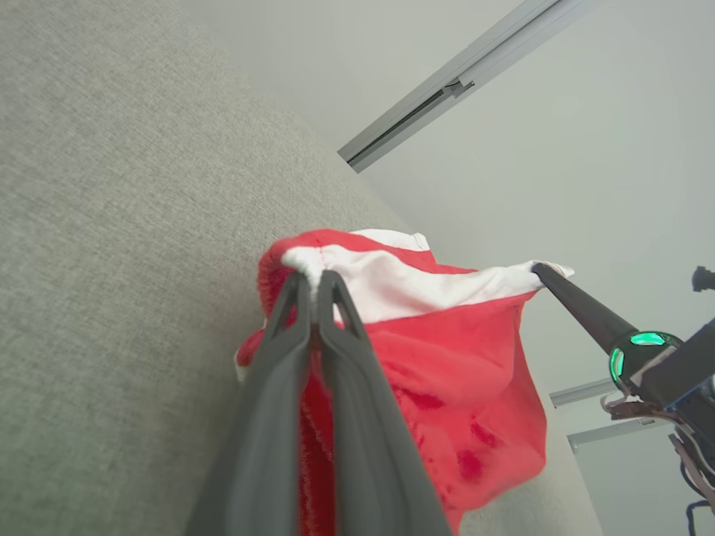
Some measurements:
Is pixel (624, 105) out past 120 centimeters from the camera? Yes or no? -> No
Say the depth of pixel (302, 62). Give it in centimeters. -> 57.0 centimeters
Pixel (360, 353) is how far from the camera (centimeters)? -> 7.4 centimeters
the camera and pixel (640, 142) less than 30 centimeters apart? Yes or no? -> No
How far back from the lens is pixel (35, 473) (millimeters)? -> 82 millimeters
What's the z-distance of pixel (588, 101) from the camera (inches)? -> 24.5 inches
